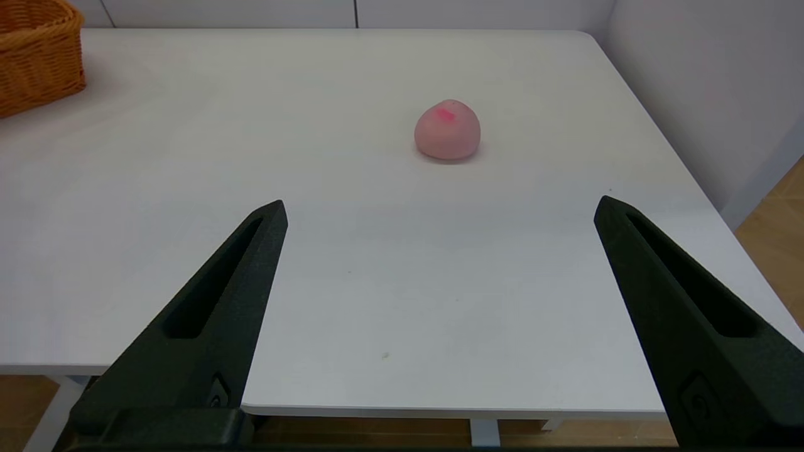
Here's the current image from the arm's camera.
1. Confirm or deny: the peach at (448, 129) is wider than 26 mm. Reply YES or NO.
YES.
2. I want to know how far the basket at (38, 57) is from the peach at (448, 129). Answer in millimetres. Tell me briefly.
Roughly 450 mm in a straight line.
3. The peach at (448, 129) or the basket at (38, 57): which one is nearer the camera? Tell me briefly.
The peach is the nearer one.
